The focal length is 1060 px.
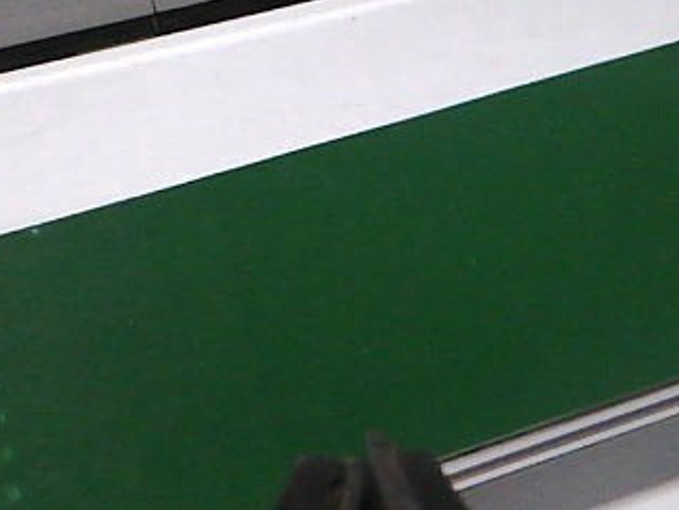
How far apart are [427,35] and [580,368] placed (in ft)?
0.89

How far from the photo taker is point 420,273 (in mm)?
376

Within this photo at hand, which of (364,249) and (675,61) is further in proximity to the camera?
(675,61)

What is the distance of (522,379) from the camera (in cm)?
34.4

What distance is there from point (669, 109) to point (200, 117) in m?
0.23

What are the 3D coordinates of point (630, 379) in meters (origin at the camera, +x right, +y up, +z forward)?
(0.094, -0.040, 0.341)

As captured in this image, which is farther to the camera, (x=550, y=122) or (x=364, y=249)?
(x=550, y=122)

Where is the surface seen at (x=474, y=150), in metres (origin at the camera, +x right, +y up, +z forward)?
(0.053, 0.041, 0.414)

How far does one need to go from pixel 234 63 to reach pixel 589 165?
0.23 meters

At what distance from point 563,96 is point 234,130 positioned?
0.17m

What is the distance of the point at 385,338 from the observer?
35.8 cm

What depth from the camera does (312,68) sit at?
1.818 ft

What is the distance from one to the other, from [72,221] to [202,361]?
0.09 metres

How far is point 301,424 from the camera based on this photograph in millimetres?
338

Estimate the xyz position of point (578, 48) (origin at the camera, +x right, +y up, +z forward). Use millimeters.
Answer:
(124, 107, 553)

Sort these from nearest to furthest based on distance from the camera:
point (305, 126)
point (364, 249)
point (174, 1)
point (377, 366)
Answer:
point (377, 366) < point (364, 249) < point (305, 126) < point (174, 1)

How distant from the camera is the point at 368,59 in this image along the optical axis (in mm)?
557

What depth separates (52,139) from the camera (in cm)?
53.0

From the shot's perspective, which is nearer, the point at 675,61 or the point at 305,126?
the point at 675,61

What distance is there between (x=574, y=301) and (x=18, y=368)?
0.624 ft

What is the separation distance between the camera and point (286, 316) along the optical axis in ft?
1.21

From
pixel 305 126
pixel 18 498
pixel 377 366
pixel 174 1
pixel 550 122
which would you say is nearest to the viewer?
pixel 18 498

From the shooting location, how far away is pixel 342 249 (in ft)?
1.26
